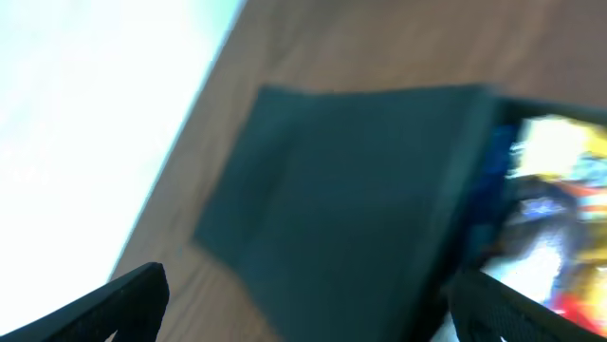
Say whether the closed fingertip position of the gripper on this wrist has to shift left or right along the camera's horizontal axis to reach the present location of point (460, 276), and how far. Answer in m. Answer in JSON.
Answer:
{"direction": "right", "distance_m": 0.046}

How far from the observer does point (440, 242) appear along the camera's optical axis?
16.7cm

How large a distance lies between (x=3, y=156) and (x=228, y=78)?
24.5 cm

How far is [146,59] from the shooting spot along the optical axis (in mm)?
371

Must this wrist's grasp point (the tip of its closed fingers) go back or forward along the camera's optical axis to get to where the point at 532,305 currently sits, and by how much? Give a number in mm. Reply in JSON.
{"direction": "back", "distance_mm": 29}

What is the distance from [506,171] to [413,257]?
7.5 cm

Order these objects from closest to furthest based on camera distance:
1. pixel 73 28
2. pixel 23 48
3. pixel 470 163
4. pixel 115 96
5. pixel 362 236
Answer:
pixel 470 163, pixel 362 236, pixel 23 48, pixel 73 28, pixel 115 96

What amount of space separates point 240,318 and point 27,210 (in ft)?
0.861

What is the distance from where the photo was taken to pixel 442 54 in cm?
27.0

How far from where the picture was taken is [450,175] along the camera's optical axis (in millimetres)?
164

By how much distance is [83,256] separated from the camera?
38.3 centimetres

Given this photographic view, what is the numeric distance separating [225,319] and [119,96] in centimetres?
28.1

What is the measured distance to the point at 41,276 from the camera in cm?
35.8

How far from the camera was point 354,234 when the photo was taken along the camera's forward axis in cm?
20.1

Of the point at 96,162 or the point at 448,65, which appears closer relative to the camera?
the point at 448,65

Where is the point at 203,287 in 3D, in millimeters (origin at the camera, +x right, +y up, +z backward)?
(-108, -122, -322)

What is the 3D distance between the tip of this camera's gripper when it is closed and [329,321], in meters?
0.110

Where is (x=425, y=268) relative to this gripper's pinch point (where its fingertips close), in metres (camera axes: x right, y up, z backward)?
(0.065, -0.018, -0.070)

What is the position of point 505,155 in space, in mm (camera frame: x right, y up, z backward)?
(115, 9, -177)

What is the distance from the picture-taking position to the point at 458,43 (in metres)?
0.266

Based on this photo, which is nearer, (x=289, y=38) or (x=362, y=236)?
(x=362, y=236)

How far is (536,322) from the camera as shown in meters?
0.061

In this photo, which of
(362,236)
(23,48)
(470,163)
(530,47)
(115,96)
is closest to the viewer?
(470,163)

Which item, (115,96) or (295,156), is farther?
(115,96)

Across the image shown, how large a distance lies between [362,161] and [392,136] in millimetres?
27

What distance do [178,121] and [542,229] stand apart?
16.01 inches

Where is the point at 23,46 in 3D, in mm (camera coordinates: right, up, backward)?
(-273, 121, -294)
